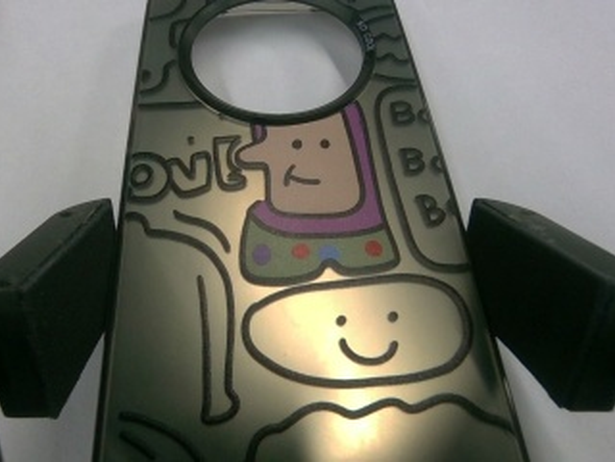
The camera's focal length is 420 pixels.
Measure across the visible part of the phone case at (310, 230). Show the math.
Actual span ≈ 6.8 cm
Endpoints: (119, 229), (461, 231)
Apparent span = √((461 - 119)² + (231 - 229)²) = 342 px
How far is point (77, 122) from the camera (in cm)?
12.3
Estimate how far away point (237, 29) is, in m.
0.14
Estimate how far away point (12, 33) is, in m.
0.14
